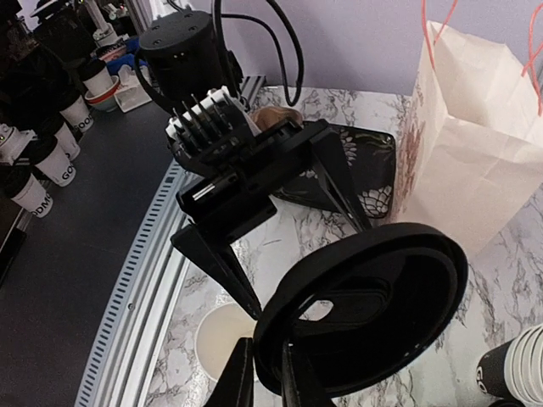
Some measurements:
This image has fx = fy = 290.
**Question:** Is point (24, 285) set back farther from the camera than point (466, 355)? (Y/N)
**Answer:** Y

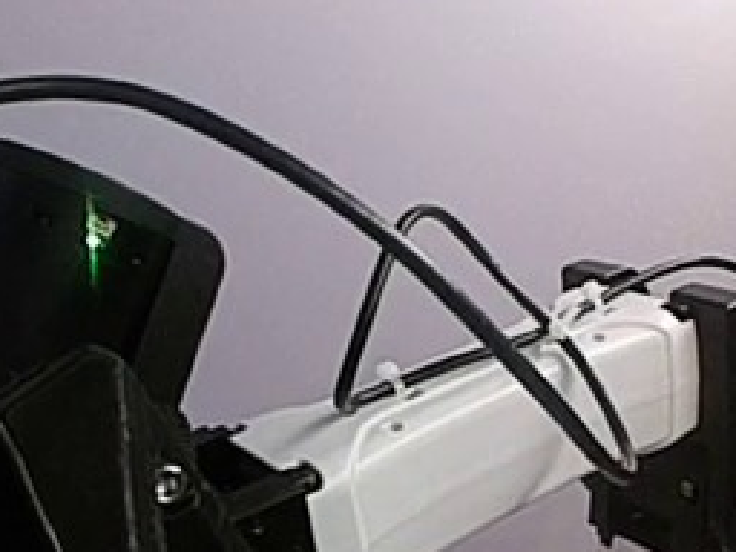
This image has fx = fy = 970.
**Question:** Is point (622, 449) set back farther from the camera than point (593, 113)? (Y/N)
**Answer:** N

